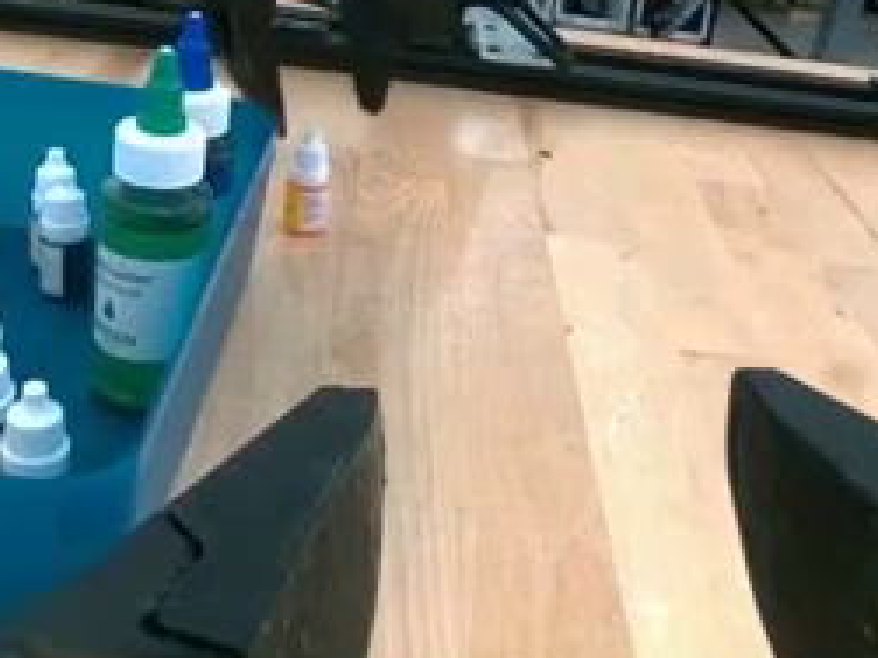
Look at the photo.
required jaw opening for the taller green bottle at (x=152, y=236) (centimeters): 3.4
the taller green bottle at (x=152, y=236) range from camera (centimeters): 34.8
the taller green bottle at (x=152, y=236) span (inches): 4.6
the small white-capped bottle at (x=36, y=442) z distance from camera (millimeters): 286
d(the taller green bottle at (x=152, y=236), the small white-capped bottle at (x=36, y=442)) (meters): 0.081
